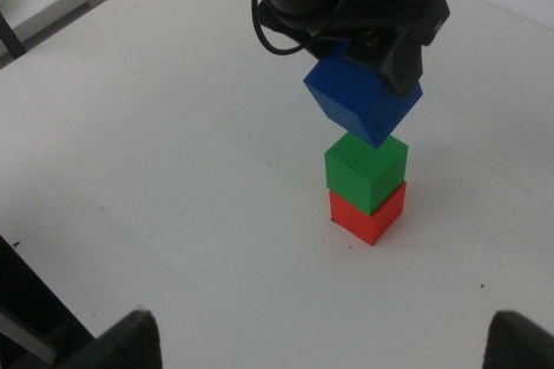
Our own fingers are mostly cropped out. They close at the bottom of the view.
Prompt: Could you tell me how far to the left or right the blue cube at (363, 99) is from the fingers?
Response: Right: 35mm.

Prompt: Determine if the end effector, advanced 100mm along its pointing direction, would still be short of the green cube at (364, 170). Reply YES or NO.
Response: YES.

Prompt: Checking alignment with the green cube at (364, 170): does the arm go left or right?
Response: Right.

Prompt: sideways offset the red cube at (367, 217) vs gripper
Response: Right: 59mm.

